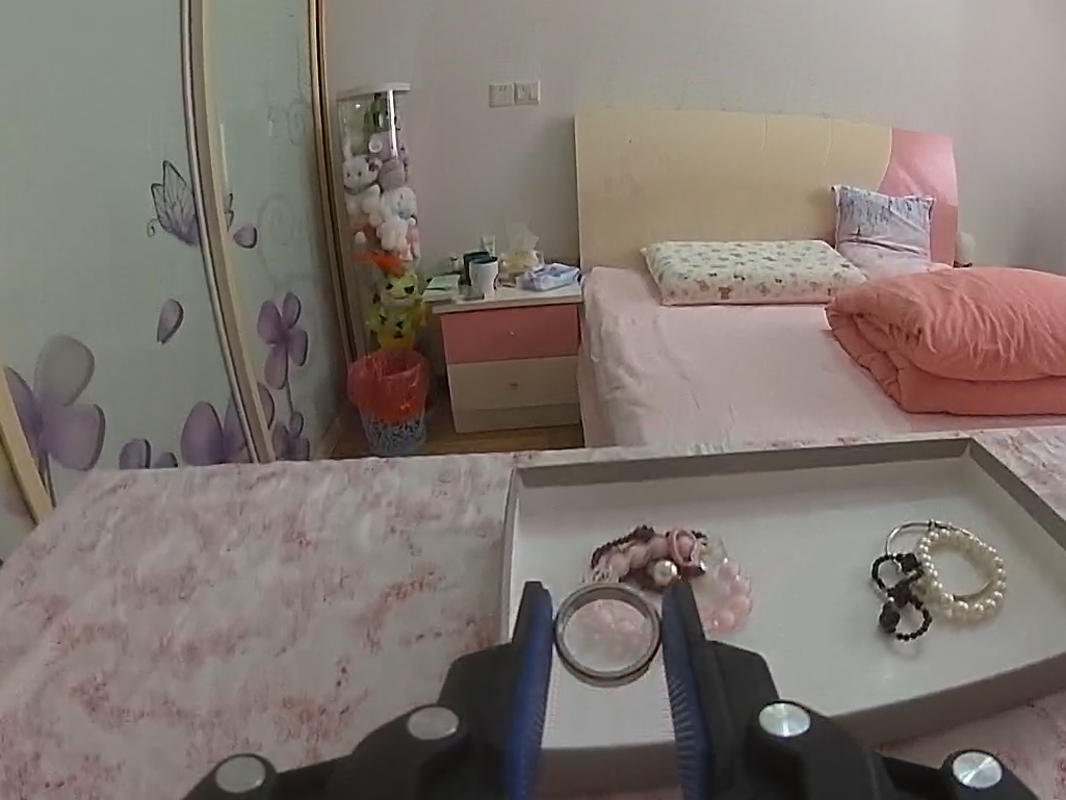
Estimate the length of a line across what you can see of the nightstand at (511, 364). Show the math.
Actual size ≈ 46.2 cm
Opposite edges: (505, 289), (516, 428)
Apparent size = √((516 − 505)² + (428 − 289)²) = 139 px
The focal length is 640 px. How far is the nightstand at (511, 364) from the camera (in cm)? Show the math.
Depth = focal length × actual size / apparent size = 640 × 46.2 / 139 = 212.7 cm
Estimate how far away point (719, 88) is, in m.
2.01
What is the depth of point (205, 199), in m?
1.21
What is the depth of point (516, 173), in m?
2.09
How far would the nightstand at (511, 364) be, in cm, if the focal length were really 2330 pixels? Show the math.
Depth = focal length × actual size / apparent size = 2330 × 46.2 / 139 = 774.4 cm
